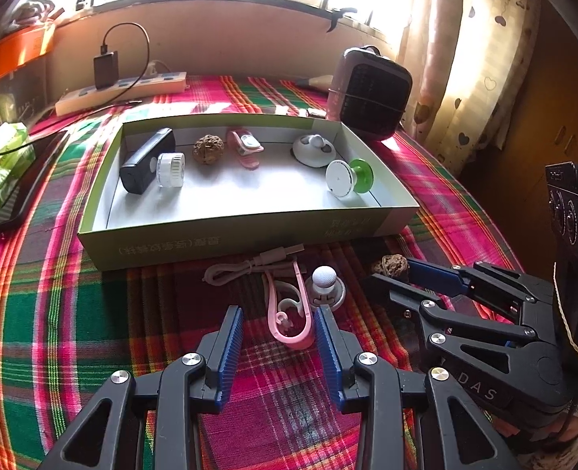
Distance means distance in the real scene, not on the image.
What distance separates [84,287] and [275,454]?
144mm

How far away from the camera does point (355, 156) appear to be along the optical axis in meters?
0.250

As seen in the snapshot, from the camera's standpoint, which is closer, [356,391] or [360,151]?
[356,391]

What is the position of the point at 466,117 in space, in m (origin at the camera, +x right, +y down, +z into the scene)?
(0.643, -0.436, 0.637)

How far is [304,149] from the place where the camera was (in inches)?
9.31

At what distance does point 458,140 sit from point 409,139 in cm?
50.0

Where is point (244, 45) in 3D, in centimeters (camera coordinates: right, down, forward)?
(-9.7, -44.2, 43.5)

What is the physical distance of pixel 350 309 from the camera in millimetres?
147

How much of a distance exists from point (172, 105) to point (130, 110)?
0.064 metres

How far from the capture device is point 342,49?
1.647 feet

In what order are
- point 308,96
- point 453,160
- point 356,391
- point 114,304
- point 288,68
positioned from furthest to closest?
1. point 453,160
2. point 288,68
3. point 308,96
4. point 114,304
5. point 356,391

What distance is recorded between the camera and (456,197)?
0.313 metres

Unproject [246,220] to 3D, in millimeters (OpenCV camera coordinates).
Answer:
(-22, -8, 129)

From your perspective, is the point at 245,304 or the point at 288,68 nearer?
the point at 245,304

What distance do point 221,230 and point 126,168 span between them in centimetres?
9.6

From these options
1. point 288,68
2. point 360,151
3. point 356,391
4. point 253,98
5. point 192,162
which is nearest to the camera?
point 356,391

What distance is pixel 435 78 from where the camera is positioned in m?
0.378

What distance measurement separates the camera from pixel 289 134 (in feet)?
0.839

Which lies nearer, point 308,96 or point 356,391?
point 356,391

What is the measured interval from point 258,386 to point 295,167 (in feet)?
0.632

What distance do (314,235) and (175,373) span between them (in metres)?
0.119

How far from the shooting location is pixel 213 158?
195 mm

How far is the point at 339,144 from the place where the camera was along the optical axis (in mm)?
274
